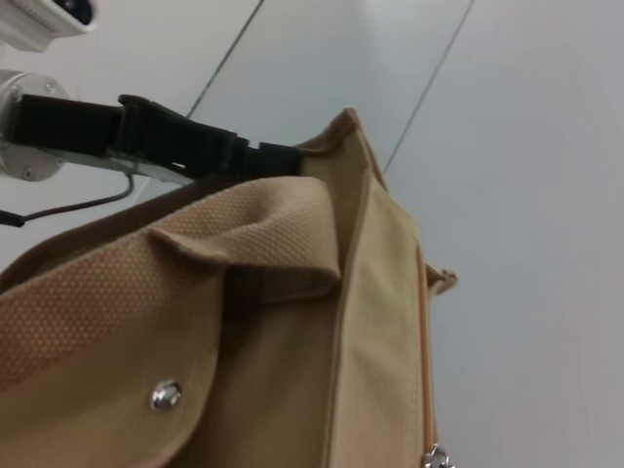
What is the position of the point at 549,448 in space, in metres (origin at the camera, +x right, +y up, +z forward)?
(0.230, -0.213, 0.594)

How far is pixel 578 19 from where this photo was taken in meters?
0.822

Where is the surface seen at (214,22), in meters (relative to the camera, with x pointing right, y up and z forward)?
(-0.202, 0.415, 1.159)

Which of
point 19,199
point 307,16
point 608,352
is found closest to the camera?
point 608,352

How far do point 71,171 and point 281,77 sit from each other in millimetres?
400

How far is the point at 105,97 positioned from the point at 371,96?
0.447 metres

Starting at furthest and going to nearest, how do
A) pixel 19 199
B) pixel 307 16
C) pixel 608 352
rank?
pixel 307 16
pixel 19 199
pixel 608 352

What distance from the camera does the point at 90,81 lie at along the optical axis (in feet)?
3.185

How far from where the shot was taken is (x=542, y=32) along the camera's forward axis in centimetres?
84.2

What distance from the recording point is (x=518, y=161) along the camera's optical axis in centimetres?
76.5

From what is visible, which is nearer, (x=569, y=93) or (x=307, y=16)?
(x=569, y=93)

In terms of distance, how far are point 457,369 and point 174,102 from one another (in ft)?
2.434

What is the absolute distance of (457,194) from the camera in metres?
0.786

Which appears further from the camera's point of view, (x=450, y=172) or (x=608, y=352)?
(x=450, y=172)

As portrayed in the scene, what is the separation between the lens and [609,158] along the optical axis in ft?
2.328

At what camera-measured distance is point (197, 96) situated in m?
1.166

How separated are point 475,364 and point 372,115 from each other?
432 millimetres

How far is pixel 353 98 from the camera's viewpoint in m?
0.968

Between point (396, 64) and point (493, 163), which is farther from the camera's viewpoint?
point (396, 64)

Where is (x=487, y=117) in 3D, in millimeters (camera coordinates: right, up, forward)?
(234, 163, 821)

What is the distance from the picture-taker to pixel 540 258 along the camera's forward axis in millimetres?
691

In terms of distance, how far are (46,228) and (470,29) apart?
0.744m

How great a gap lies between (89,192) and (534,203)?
0.721 metres
